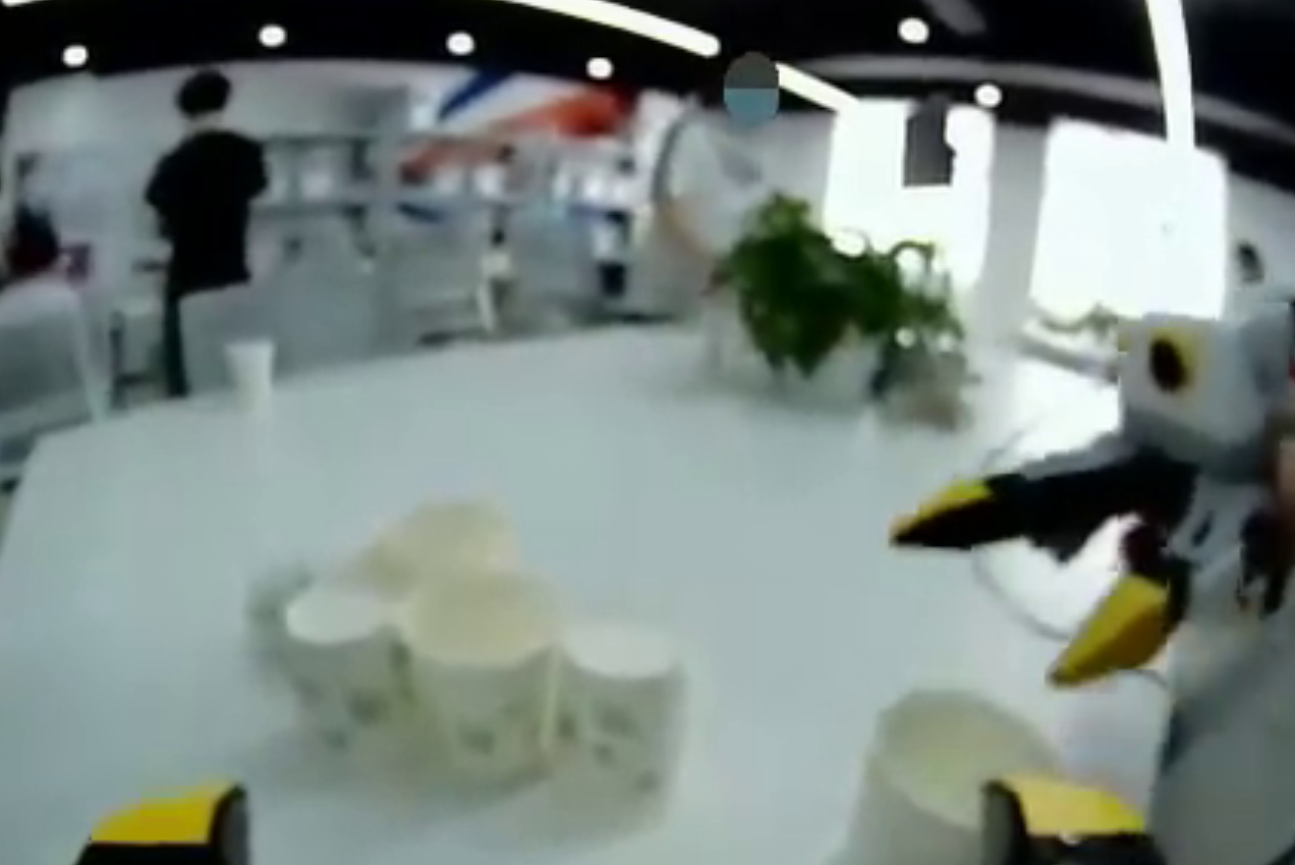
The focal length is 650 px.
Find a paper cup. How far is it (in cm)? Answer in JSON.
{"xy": [481, 634], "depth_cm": 27.1}
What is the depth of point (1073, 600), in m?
0.450
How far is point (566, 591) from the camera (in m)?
0.455
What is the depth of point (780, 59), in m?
4.185
